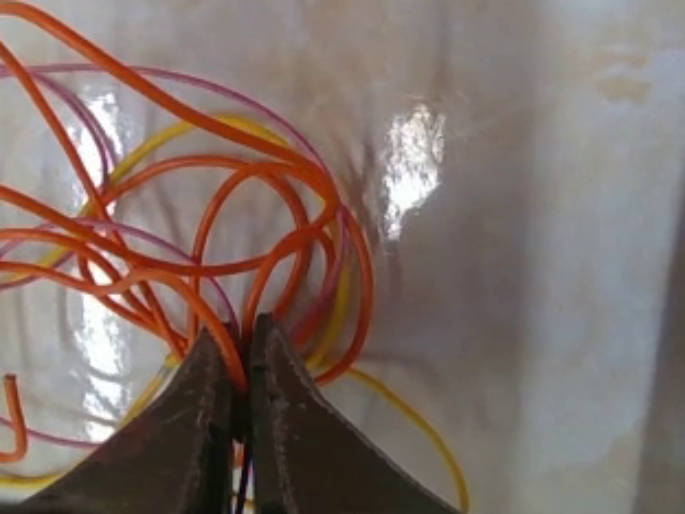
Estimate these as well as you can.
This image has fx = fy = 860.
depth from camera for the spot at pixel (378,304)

The depth is 15.2 cm.

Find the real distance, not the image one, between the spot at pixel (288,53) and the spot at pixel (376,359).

Straight line: 5.6 cm.

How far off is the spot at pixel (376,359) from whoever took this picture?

15.4 cm from the camera.

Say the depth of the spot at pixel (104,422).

The camera is 17.0 cm from the spot at pixel (104,422).

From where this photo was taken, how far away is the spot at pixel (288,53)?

Maybe 14.9 cm.

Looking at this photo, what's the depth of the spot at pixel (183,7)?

I'd estimate 15.2 cm.

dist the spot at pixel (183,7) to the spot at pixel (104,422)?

I'd say 8.2 cm.

